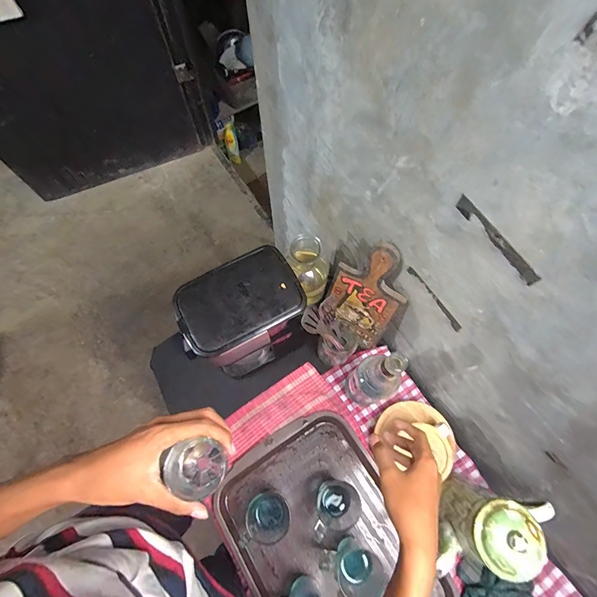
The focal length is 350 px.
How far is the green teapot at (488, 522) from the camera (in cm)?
56.2
